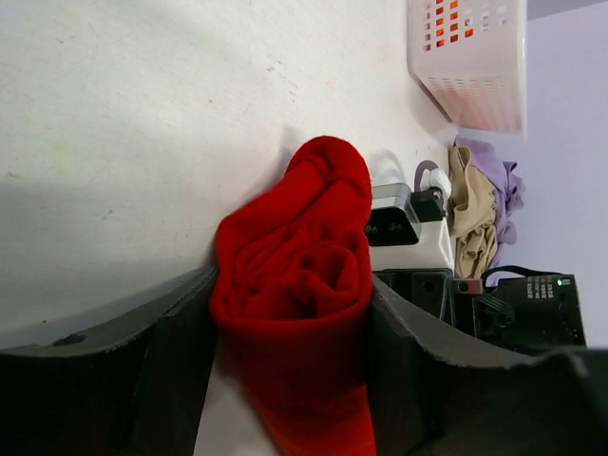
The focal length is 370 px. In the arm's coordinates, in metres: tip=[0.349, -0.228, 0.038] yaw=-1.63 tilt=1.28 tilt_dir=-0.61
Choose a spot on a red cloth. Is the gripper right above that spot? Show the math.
Red cloth: at (292, 294)
Spot straight below the gripper: (236, 272)
Offset right in the image ~ -0.020 m, ignoring height (the point only appears right of the landing spot because of the viewpoint)
Offset up in the image ~ -0.005 m
Image right, in the arm's axes = (cos(yaw), sin(yaw)) = (cos(-1.63), sin(-1.63)) = (-0.059, -0.998)
Image up, in the arm's axes = (-sin(yaw), cos(yaw)) = (0.998, -0.059)
Move = offset right * image right + offset up * image up = -0.020 * (-0.059, -0.998) + (-0.005) * (0.998, -0.059) = (-0.004, 0.020) m
Target = tip + move = (0.349, -0.228) + (-0.004, 0.020) = (0.345, -0.208) m
Distance to move = sqrt((-0.004)**2 + 0.020**2) = 0.02040 m
Lined up (within 0.02 m)? 0.02040 >= 0.02, so no
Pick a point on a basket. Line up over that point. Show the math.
Basket: at (465, 43)
Spot straight below the gripper: (236, 272)
Offset right in the image ~ 0.227 m
Offset up in the image ~ 0.205 m
Image right, in the arm's axes = (cos(yaw), sin(yaw)) = (cos(-1.63), sin(-1.63)) = (-0.059, -0.998)
Image up, in the arm's axes = (-sin(yaw), cos(yaw)) = (0.998, -0.059)
Move = offset right * image right + offset up * image up = 0.227 * (-0.059, -0.998) + 0.205 * (0.998, -0.059) = (0.191, -0.239) m
Target = tip + move = (0.349, -0.228) + (0.191, -0.239) = (0.540, -0.467) m
Distance to move = sqrt(0.191**2 + (-0.239)**2) = 0.306 m
Lined up to begin with (within 0.02 m)? 0.306 >= 0.02, so no
